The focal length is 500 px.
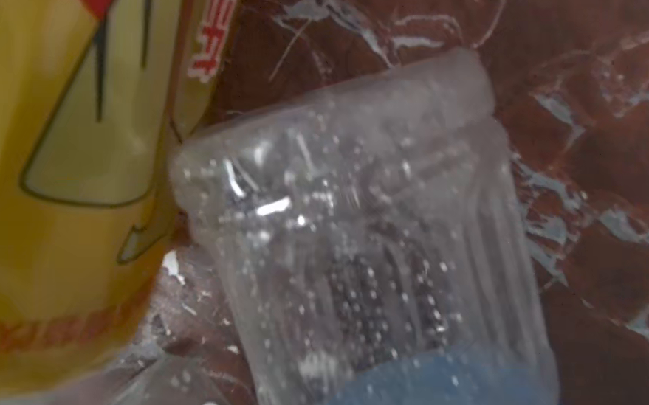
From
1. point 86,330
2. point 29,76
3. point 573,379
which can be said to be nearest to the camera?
point 29,76

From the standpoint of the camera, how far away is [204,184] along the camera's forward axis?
8.1cm

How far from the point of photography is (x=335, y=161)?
71 mm

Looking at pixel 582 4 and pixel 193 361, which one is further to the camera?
pixel 193 361

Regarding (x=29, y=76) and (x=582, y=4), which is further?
(x=582, y=4)

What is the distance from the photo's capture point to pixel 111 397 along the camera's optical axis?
0.488 feet

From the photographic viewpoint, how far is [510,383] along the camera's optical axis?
0.263 feet

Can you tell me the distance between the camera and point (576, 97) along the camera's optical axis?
0.123 m

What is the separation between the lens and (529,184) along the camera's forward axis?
129 millimetres

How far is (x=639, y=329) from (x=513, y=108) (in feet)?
0.232

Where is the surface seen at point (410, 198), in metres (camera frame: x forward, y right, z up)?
(0.071, 0.013, 0.001)

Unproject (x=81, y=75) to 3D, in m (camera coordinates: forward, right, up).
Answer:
(0.073, -0.034, 0.017)

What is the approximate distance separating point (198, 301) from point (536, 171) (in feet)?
0.319

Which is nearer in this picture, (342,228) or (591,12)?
(342,228)

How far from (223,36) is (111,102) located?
0.030 meters

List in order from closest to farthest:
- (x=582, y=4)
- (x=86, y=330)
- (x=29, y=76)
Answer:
(x=29, y=76) → (x=86, y=330) → (x=582, y=4)

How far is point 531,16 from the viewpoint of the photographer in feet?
0.392

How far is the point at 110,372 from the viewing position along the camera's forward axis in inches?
5.77

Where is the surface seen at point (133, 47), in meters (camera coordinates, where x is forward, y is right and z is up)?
(0.076, -0.028, 0.022)

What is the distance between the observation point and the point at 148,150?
87 mm

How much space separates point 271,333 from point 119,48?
0.157 ft
